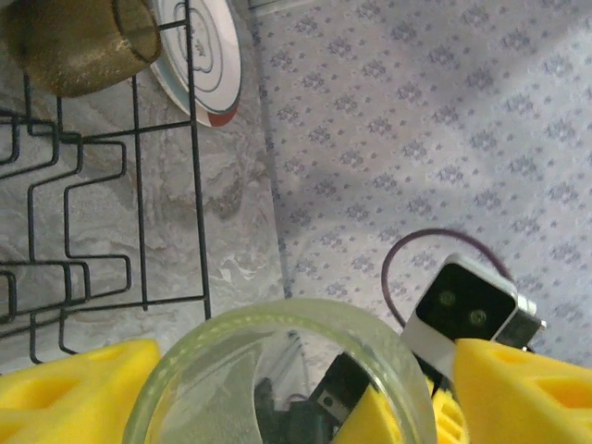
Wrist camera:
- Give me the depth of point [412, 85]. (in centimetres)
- Depth: 72.5 centimetres.
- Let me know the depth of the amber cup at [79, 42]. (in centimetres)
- Maybe 23.7 centimetres.
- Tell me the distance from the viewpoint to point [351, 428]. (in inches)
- 2.5 inches, roughly.
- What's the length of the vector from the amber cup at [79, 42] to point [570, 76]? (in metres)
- About 0.769 metres apart.
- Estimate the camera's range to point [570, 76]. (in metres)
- I'd estimate 0.648 metres.
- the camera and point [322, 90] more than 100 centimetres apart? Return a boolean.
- False
